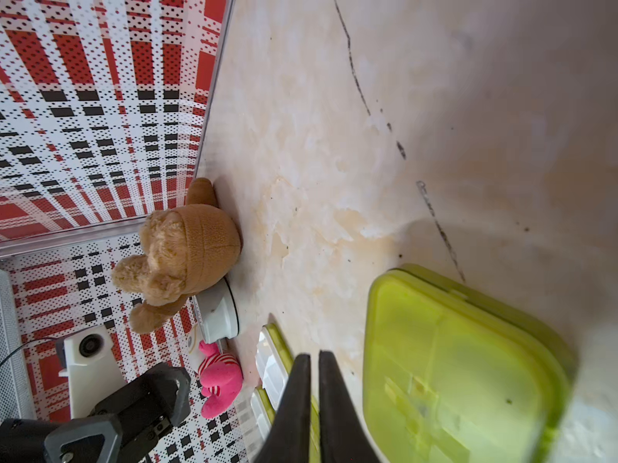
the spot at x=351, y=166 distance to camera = 15 cm
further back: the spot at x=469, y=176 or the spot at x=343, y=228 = the spot at x=343, y=228
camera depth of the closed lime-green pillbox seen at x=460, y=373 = 9 cm
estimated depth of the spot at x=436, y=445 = 10 cm
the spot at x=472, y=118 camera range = 9 cm
